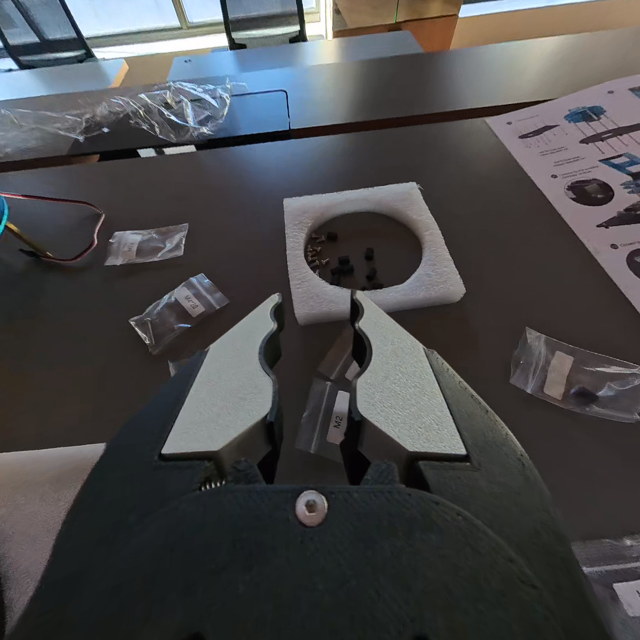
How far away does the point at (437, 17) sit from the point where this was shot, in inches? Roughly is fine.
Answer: 79
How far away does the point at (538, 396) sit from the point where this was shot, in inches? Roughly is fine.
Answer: 6
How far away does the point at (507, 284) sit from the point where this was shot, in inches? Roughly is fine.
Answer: 8
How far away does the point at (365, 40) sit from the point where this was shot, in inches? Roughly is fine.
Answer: 53
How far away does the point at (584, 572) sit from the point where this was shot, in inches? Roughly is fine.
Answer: 5
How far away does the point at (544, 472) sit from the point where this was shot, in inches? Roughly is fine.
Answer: 6
